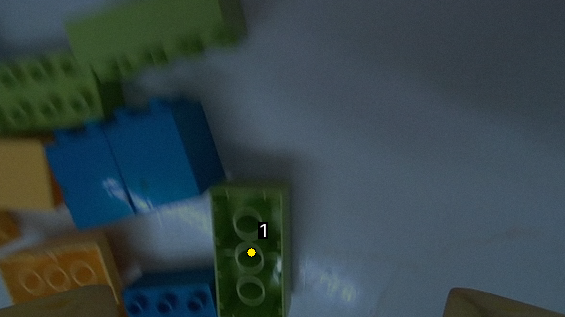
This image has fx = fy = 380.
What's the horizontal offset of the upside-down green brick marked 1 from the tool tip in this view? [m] left 0.013 m
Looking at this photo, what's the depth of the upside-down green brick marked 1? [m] about 0.168 m
